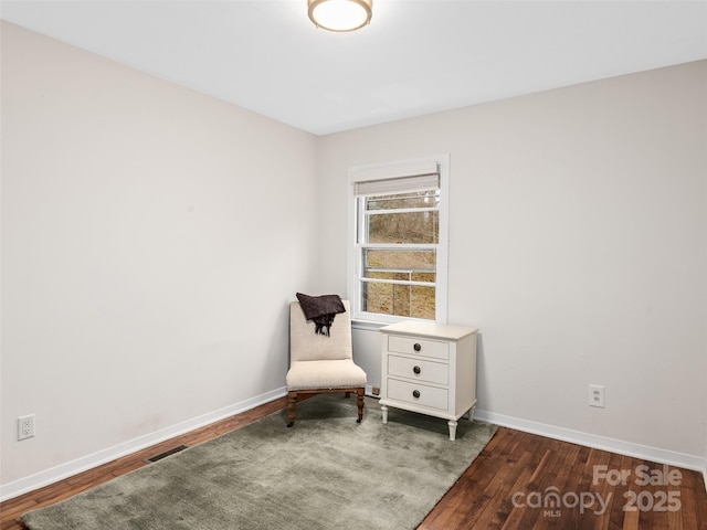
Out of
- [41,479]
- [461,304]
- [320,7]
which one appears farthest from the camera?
[461,304]

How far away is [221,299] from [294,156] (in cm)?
151

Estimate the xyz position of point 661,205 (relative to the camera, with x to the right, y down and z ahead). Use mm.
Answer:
(1903, -366, 2732)

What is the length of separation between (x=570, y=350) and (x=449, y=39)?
216 centimetres

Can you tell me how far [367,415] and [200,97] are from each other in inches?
107

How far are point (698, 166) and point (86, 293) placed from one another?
3.71 m

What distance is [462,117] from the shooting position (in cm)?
349

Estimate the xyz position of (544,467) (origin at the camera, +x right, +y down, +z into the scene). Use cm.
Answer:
(115, 122, 267)

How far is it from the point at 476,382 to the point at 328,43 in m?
2.60

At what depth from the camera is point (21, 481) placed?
236 centimetres

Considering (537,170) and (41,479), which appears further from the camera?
(537,170)

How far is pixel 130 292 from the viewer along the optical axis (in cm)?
284

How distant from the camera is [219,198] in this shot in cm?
340

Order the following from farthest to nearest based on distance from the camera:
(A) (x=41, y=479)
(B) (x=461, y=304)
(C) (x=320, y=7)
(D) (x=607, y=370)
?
(B) (x=461, y=304) > (D) (x=607, y=370) > (A) (x=41, y=479) > (C) (x=320, y=7)

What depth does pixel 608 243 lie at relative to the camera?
9.52ft

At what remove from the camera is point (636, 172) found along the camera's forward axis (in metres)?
2.81

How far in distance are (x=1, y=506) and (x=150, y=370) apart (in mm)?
989

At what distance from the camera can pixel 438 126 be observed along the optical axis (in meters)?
3.61

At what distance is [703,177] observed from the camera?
2609mm

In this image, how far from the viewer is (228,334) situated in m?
3.50

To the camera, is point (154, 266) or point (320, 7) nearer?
point (320, 7)

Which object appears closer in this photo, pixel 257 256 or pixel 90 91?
pixel 90 91

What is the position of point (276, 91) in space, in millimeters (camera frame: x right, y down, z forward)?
(-554, -1255, 3186)
